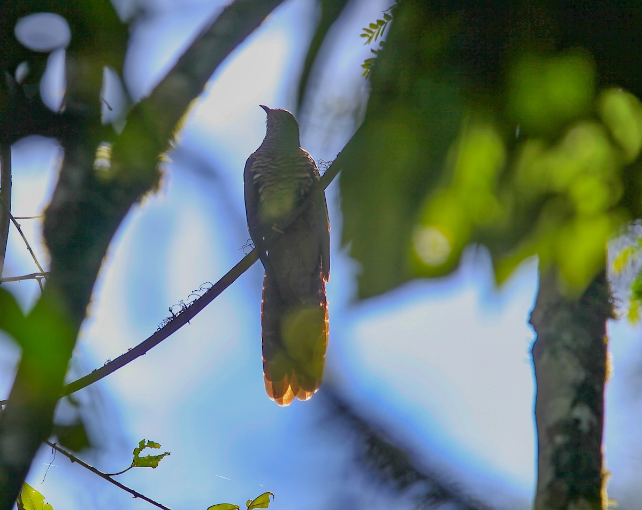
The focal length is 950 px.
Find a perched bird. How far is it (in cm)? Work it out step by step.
Location: (289, 259)
Endpoints: (279, 109), (297, 397)
Size in the image = √((297 - 279)² + (397 - 109)²) = 289 px
Real size ≈ 39.4 cm
Distance = focal length × real size / size in the image = 950 × 39.4 / 289 = 129.5 cm
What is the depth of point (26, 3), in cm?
73.8
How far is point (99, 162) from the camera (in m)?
0.76
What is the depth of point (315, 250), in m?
1.31
